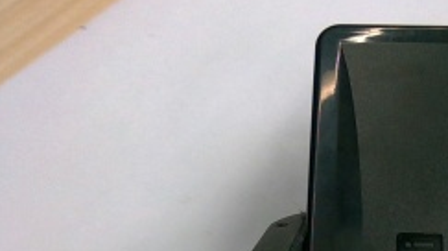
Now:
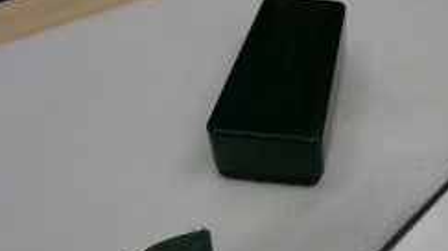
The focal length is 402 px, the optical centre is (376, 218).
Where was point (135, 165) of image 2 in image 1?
out of view
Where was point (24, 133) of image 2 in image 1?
out of view
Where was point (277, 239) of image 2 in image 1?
out of view
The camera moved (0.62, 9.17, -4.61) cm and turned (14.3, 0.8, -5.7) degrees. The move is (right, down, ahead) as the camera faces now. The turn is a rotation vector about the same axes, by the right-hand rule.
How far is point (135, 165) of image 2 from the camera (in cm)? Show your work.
In image 1: out of view, so can't triangulate
Estimated depth ~ 18.8 cm
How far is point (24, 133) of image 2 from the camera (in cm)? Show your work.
In image 1: out of view, so can't triangulate
Estimated depth ~ 19.3 cm
